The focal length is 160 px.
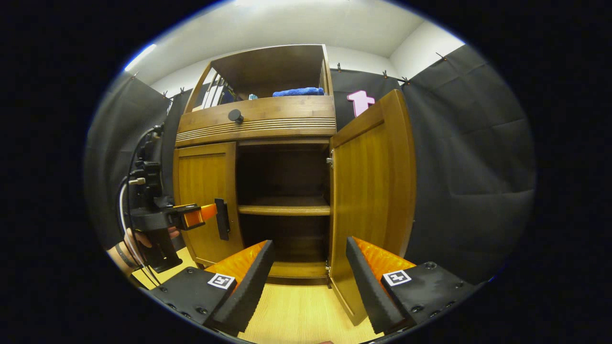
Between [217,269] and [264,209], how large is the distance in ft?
1.28

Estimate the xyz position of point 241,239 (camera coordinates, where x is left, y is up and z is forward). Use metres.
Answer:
(0.213, -0.235, 0.424)

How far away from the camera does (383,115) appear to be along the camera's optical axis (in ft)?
0.54

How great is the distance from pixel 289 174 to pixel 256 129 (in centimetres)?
42.4

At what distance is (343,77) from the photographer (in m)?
0.86

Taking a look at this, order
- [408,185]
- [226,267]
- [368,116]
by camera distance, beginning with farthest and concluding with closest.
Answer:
[368,116] → [408,185] → [226,267]

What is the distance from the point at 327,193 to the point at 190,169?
0.52 meters

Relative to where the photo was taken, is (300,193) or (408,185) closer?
(408,185)

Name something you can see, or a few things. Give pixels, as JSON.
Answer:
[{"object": "white wall", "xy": [411, 45]}]

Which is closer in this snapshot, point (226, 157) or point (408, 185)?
point (408, 185)

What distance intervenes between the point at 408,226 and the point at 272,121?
43.2 centimetres

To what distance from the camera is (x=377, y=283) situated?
0.06m

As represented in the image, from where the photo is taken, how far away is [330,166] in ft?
1.44

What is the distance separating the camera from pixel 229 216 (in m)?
0.42

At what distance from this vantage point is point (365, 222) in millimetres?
232

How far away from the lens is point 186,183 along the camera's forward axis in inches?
16.25

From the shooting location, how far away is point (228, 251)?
0.42 metres

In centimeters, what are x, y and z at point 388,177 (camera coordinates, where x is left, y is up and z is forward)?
(-10.0, -0.2, 16.8)
